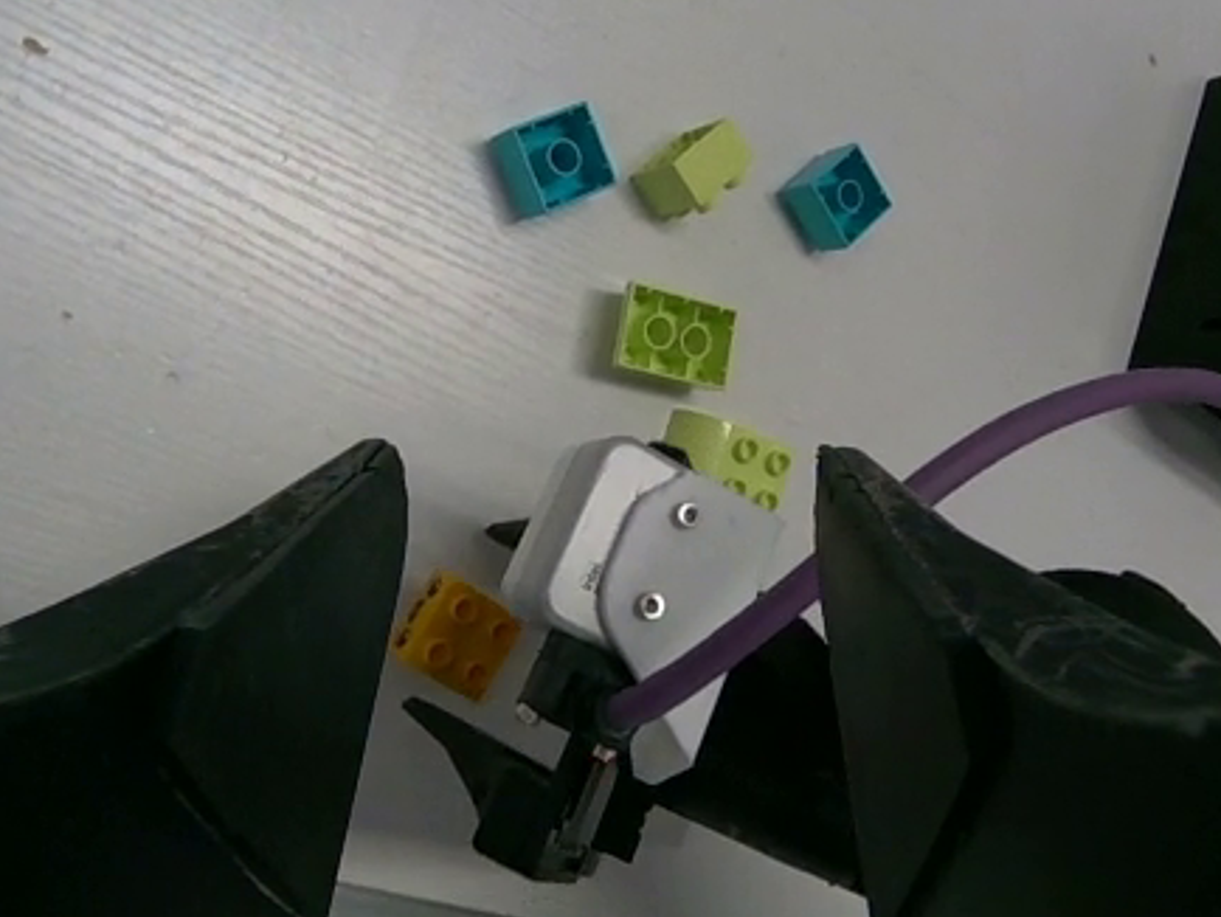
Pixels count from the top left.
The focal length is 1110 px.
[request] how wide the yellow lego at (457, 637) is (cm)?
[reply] 3.5 cm
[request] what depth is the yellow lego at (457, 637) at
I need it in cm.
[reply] 36.8 cm
